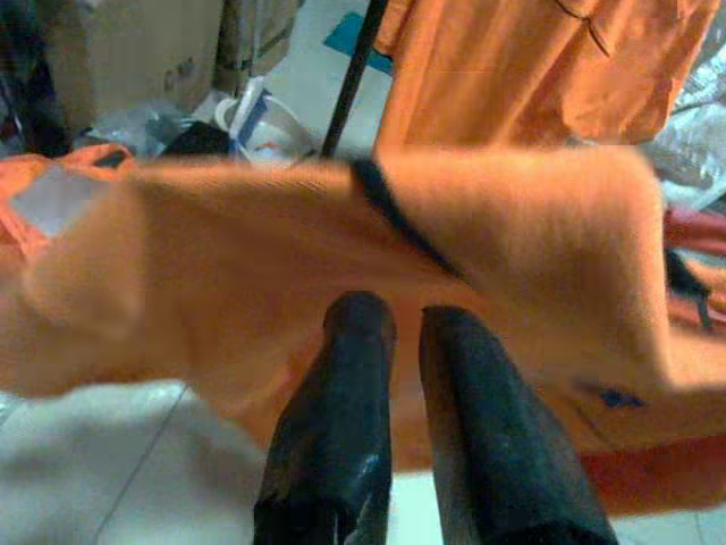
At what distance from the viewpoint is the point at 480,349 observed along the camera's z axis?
7.5cm

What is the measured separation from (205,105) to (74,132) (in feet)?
1.344

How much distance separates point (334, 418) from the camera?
61 mm

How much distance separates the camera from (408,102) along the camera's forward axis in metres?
0.825

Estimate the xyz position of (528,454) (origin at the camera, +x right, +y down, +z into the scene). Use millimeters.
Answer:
(20, 23, 59)

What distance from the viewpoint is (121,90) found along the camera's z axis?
0.883m

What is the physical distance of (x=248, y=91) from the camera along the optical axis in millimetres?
1128

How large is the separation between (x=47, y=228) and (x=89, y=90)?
32.6cm

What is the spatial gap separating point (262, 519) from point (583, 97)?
0.768 meters

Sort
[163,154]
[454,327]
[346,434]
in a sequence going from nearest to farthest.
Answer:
1. [346,434]
2. [454,327]
3. [163,154]

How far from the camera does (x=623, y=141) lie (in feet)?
2.401

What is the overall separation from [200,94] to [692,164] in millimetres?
1103

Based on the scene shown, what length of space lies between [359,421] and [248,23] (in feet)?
4.181

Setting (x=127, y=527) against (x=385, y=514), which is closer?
(x=385, y=514)

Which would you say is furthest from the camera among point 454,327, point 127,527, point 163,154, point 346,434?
point 163,154

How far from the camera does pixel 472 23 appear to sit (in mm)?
720

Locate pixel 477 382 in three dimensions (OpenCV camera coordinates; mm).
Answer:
(16, 16, 69)

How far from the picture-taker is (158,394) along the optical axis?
77.8cm

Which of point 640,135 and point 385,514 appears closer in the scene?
point 385,514

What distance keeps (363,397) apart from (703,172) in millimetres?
1009

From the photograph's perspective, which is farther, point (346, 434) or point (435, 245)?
point (435, 245)

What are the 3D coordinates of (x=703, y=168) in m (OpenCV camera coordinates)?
(0.610, -0.186, 0.842)

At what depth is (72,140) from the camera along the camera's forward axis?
867mm
